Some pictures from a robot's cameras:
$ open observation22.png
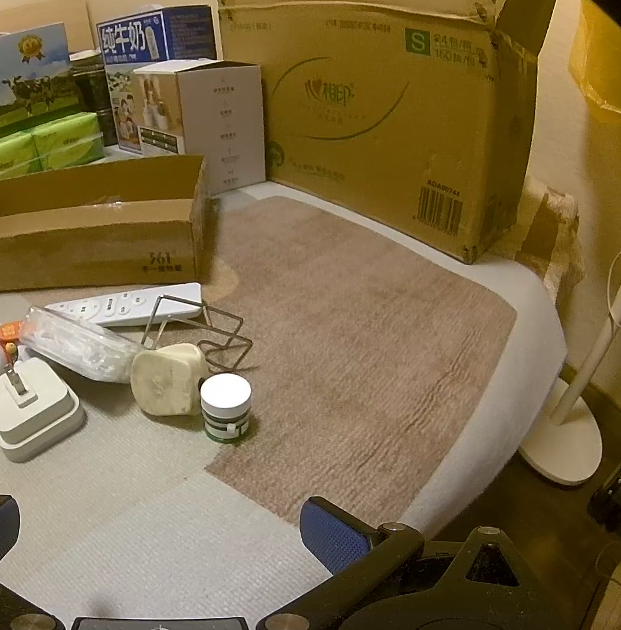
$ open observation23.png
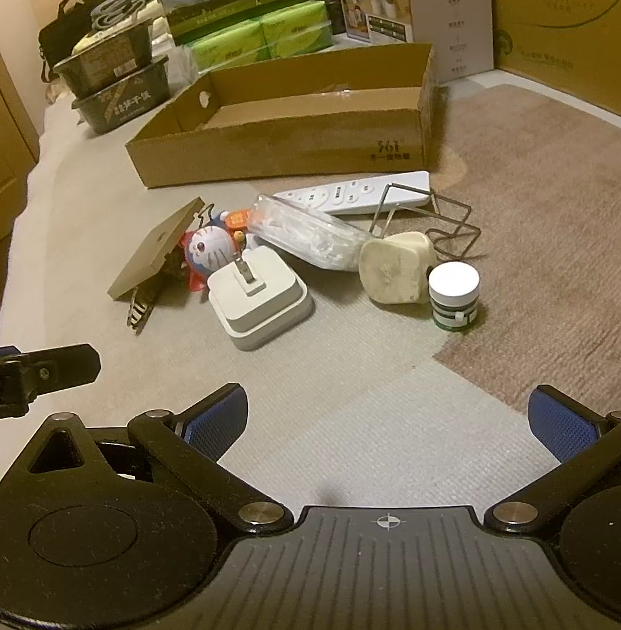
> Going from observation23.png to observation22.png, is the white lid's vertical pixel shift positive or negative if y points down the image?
Positive.
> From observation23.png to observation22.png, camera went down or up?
Up.
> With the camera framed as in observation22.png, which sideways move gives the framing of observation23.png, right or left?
Left.
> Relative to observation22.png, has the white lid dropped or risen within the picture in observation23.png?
Risen.
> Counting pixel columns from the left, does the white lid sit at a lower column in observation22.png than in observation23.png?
Yes.
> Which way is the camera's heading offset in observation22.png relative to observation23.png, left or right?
Right.
